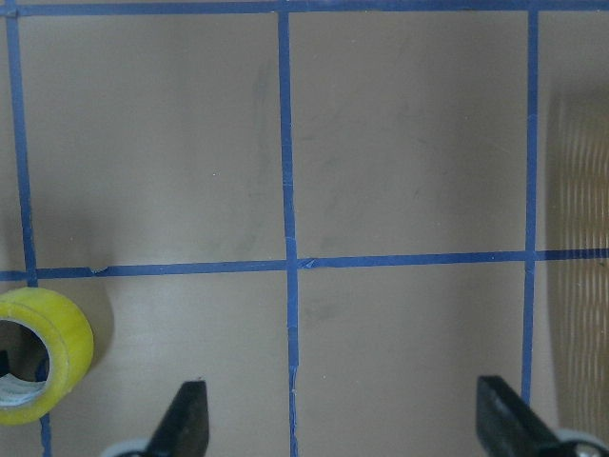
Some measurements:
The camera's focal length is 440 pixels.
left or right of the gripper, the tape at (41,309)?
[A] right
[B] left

B

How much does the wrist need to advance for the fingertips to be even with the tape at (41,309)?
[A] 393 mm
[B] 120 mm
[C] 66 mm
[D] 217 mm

D

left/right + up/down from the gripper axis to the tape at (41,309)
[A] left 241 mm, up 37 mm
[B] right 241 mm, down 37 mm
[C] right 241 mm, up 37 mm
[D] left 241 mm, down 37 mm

D

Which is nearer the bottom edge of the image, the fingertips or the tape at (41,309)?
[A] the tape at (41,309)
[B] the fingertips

B

